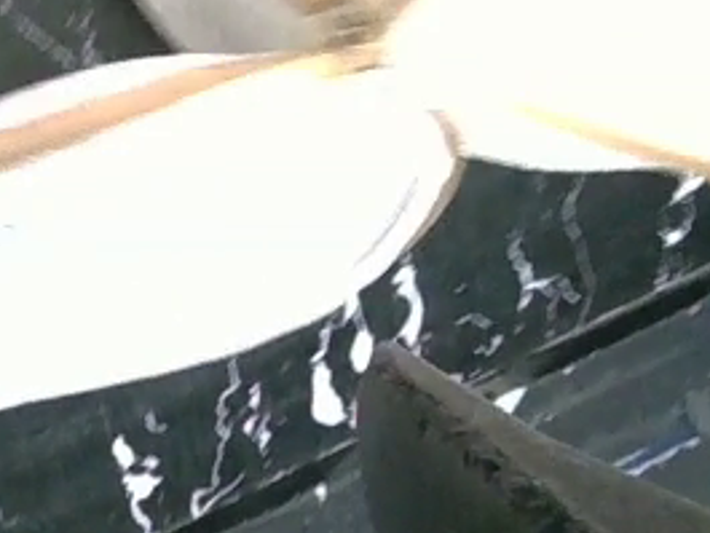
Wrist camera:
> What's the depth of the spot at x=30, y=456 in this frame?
31.9 centimetres
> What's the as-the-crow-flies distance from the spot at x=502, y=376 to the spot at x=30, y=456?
16.5 centimetres
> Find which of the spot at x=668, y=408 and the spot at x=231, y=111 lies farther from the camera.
The spot at x=668, y=408
